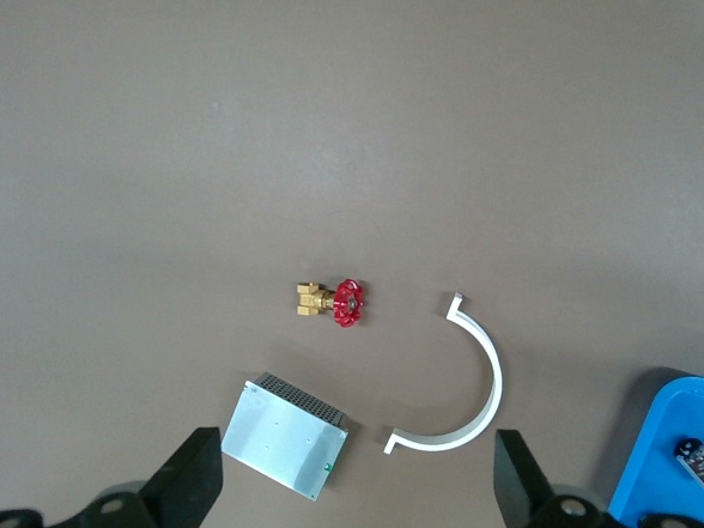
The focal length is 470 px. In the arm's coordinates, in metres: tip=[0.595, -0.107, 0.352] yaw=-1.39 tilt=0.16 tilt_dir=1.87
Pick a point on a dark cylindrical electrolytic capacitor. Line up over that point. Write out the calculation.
Dark cylindrical electrolytic capacitor: at (692, 454)
Spot straight below the gripper: (429, 300)
Gap right in the image: about 0.264 m
Gap up in the image: about -0.149 m
Image right, in the arm's axes = (cos(yaw), sin(yaw)) = (cos(-1.39), sin(-1.39)) = (0.180, -0.984)
Image up, in the arm's axes = (-sin(yaw), cos(yaw)) = (0.984, 0.180)
Move = gap right * image right + gap up * image up = 0.264 * (0.180, -0.984) + (-0.149) * (0.984, 0.180) = (-0.099, -0.287) m
Target = tip + move = (0.595, -0.107) + (-0.099, -0.287) = (0.496, -0.394) m
Length of the move = sqrt((-0.099)^2 + (-0.287)^2) = 0.304 m
Already lined up (within 0.02 m)? 0.304 >= 0.02, so no
